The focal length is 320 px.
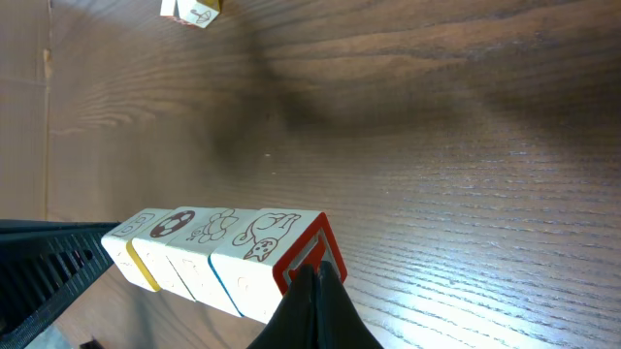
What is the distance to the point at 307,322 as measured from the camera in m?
0.064

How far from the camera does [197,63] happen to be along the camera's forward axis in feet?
1.153

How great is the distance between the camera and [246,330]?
0.297 m

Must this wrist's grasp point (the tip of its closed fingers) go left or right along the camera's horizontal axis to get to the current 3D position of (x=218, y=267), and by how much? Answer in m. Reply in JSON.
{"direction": "left", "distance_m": 0.030}

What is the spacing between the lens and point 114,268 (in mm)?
505

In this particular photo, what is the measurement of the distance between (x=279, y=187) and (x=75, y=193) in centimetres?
57.9

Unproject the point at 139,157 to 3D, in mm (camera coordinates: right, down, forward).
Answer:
(-239, -22, 444)

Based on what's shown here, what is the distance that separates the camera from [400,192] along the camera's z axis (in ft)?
0.660

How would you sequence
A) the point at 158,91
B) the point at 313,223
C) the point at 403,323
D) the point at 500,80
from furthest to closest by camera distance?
the point at 158,91
the point at 403,323
the point at 500,80
the point at 313,223

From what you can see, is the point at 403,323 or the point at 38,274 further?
the point at 403,323

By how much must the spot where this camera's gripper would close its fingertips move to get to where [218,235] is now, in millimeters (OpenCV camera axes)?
(-34, -11, 24)

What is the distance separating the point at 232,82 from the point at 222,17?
72 mm

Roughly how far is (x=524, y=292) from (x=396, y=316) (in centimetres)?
7.6

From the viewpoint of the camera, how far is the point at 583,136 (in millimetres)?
145

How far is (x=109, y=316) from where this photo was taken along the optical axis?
0.520 meters

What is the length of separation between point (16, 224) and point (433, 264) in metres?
0.238

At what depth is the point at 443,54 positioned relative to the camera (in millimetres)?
185

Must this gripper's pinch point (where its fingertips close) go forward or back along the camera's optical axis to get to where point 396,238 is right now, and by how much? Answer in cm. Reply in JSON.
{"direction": "forward", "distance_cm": 10.8}

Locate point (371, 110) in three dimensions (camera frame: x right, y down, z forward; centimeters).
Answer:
(4.3, -4.3, 21.5)

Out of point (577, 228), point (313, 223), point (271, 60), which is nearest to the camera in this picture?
point (313, 223)

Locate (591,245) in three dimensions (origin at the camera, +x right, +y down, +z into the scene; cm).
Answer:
(13.0, 3.3, 14.3)

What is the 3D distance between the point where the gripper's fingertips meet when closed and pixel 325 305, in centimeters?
2.9

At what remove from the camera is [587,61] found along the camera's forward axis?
0.144 m

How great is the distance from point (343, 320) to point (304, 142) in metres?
0.199

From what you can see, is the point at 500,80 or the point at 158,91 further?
the point at 158,91

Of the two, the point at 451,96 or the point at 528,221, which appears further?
the point at 451,96

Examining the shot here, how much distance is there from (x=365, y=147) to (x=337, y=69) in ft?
0.209
